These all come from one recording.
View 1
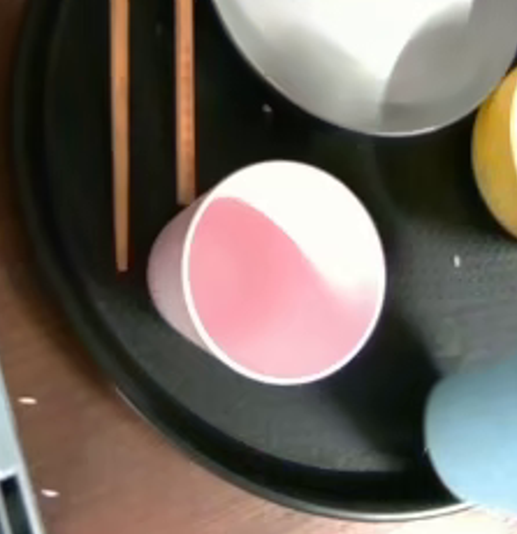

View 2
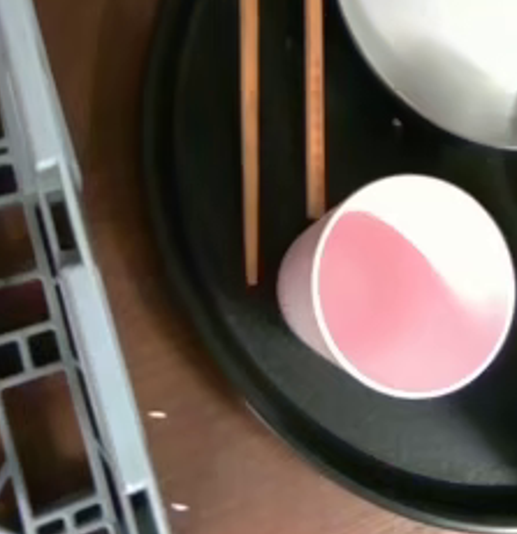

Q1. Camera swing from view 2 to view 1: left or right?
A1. Right.

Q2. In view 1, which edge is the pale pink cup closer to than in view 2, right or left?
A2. Left.

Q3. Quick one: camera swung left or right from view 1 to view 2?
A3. Left.

